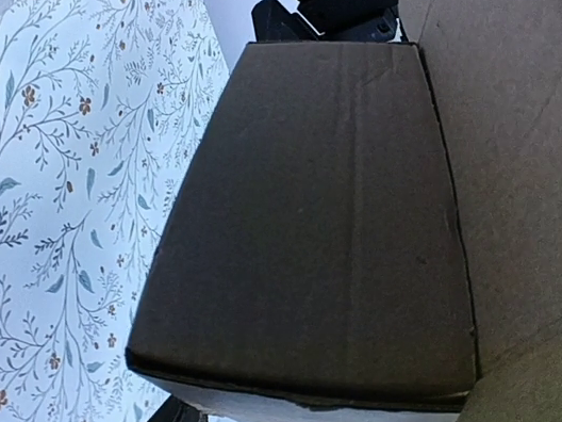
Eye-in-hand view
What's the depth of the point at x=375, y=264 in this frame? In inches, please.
2.4 in

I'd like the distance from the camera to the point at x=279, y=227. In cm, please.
6.8 cm

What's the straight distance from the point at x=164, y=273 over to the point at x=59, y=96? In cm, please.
30.4 cm

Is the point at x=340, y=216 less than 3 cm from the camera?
no

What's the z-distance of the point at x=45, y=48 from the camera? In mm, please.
250 mm

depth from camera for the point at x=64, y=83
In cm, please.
28.3 cm

